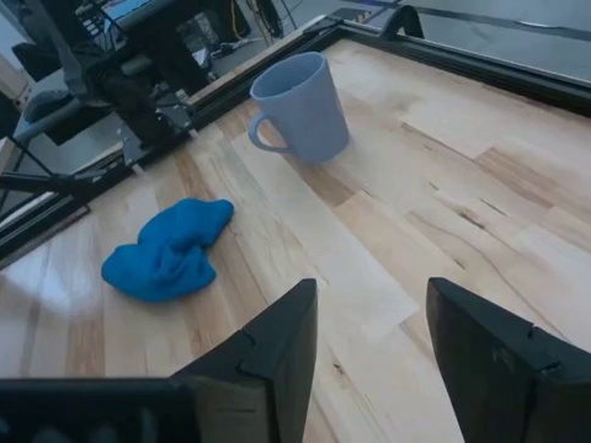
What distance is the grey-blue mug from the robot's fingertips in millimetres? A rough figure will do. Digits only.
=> 334
